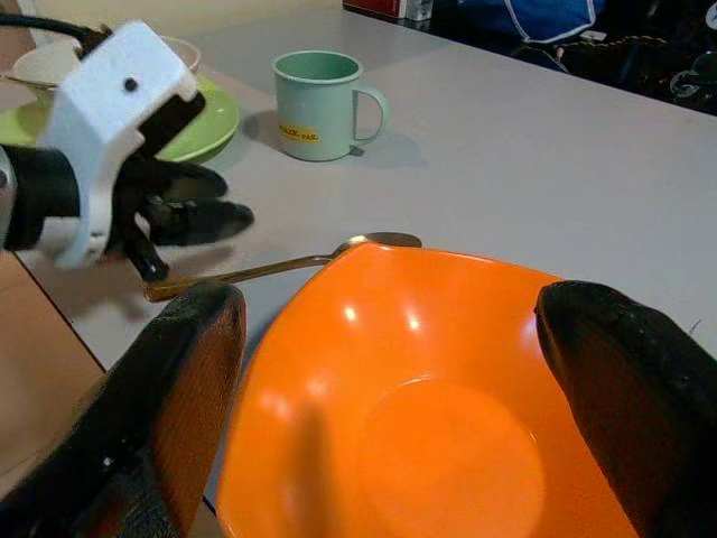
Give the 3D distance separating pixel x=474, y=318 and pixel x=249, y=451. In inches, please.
4.9 in.
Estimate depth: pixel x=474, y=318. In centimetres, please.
23.1 cm.
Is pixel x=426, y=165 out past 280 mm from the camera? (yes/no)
Yes.
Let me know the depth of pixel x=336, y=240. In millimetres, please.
329 mm.
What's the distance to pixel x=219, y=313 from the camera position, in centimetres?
8.3 cm.
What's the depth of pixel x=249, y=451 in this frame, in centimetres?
16.6 cm.
